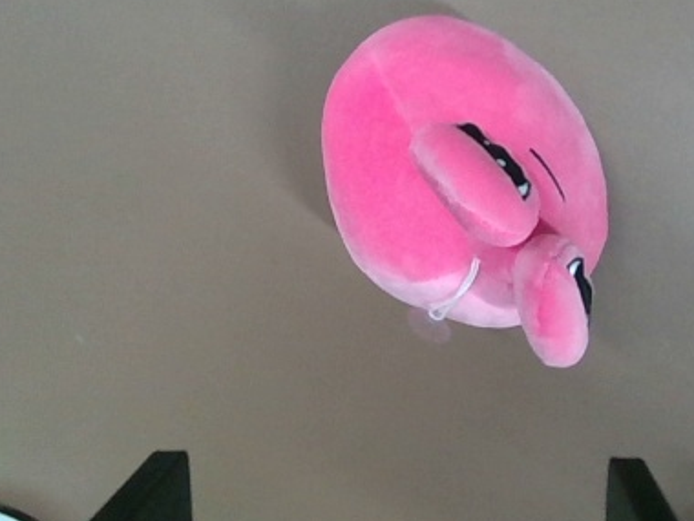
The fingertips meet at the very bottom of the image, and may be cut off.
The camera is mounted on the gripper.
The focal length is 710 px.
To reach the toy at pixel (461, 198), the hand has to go right.
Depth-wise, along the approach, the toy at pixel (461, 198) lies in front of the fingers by 12.0 centimeters.
